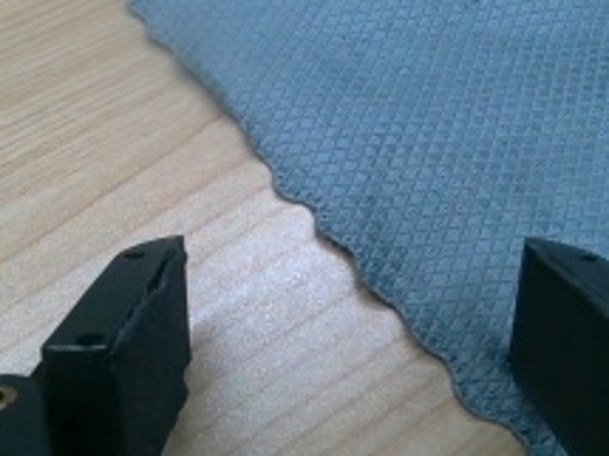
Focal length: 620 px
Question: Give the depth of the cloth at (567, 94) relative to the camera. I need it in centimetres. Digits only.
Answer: 14.3

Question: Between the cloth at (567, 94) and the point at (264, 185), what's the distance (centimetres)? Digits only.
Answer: 7.3

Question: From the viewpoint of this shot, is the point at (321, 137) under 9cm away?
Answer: No.

